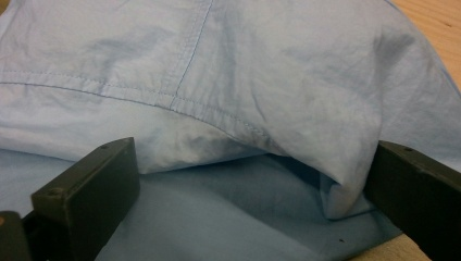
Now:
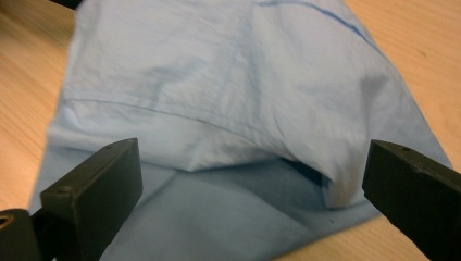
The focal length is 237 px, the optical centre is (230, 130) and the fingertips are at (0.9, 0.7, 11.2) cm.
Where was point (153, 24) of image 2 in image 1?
out of view
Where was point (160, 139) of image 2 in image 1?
[107, 132]
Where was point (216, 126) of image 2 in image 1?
[180, 113]
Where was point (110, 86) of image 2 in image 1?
[42, 64]
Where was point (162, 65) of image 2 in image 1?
[113, 37]
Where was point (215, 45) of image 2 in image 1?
[183, 11]
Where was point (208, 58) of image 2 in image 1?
[173, 27]
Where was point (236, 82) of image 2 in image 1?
[206, 54]
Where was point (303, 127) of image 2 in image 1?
[295, 108]
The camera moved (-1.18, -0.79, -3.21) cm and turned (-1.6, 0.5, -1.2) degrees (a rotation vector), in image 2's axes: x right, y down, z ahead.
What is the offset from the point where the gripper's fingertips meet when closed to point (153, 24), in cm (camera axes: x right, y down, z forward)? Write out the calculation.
In image 1: out of view, so can't triangulate
Depth ≈ 15.8 cm
Right of the camera = (x - centre x) * depth / focal length = (153 - 230) * 15.8 / 237 = -5.1 cm
Down from the camera = (y - centre y) * depth / focal length = (24 - 130) * 15.8 / 237 = -7.1 cm
Offset = (right, down, depth) - fingertips = (-5.1, -7.1, 15.8) - (0.9, 0.7, 11.2) = (-6.0, -7.8, 4.6) cm
Would the fingertips close on that exact spot? no
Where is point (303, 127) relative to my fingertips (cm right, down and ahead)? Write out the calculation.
In image 1: (295, 108)
Lens distortion: small
Without the rotation = (295, 108) rotated by (1.6, -0.5, 1.2) degrees = (293, 103)
Shift in y = 103 - 127 = -24 px
Pixels from centre = 103 - 130 = -27 px
Depth = (focal length * move down - pixels from centre * move ahead) / shift = (237 * (-0.79) - (-27) * (-3.21)) / (-24) = (-187.23 - 86.67) / (-24) = -273.9 / (-24) = 11.4 cm
Right of the camera = (x - centre x) * depth / focal length = (303 - 230) * 11.4 / 237 = 3.5 cm
Down from the camera = (y - centre y) * depth / focal length = (127 - 130) * 11.4 / 237 = -0.1 cm
Offset = (right, down, depth) - fingertips = (3.5, -0.1, 11.4) - (0.9, 0.7, 11.2) = (2.6, -0.8, 0.2) cm
Would the fingertips close on that exact spot? maybe
